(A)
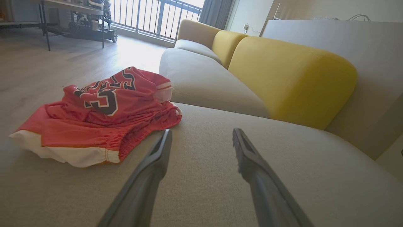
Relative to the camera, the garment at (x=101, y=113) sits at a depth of 11 inches.
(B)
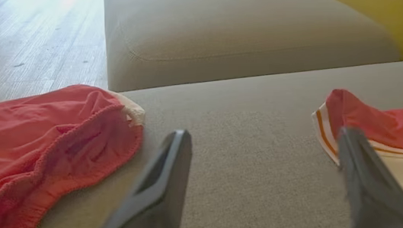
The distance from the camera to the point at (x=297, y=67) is 26 inches.
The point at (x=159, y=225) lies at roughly 3 inches from the camera.
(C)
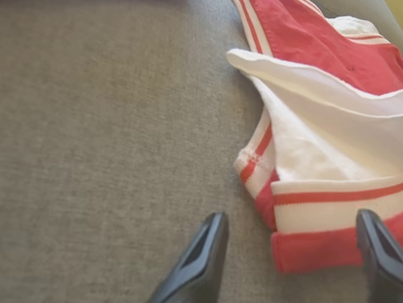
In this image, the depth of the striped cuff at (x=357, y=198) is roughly 5 inches.
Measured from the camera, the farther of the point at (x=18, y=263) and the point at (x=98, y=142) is the point at (x=98, y=142).
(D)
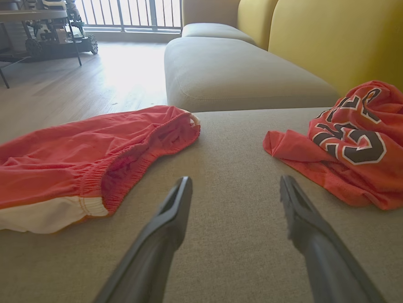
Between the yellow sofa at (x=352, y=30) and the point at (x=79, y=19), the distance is 112 inches.
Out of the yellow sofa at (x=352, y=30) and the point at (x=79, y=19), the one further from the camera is the point at (x=79, y=19).
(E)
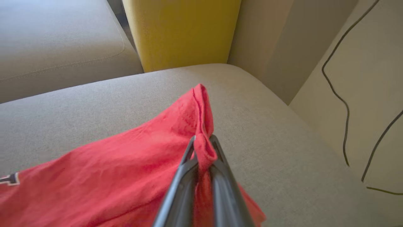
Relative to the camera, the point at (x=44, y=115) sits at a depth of 10 inches.
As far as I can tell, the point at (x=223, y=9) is 17 inches from the camera.
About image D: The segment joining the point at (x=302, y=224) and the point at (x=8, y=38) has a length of 137 inches.
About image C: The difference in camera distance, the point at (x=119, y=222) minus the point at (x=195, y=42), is -3 inches.
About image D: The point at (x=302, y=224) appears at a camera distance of 3 inches.
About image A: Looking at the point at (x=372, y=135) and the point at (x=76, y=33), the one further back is the point at (x=76, y=33).
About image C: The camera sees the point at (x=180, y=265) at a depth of 3 inches.
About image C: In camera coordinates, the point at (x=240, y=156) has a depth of 5 inches.
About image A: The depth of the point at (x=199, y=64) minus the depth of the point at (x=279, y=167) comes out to 31 inches.
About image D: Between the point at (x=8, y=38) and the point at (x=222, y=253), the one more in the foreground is the point at (x=222, y=253).
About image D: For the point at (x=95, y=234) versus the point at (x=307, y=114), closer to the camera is the point at (x=95, y=234).
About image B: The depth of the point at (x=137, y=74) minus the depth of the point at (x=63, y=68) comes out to -32 inches.
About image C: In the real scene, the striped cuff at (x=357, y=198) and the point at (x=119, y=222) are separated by 3 inches, point to point.
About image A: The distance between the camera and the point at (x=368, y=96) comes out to 27 inches.
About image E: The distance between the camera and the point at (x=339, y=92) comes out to 20 inches.
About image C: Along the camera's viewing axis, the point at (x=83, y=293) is 4 inches out.
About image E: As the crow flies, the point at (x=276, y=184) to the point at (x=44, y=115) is 15 inches.
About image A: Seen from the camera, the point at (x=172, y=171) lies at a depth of 10 inches.
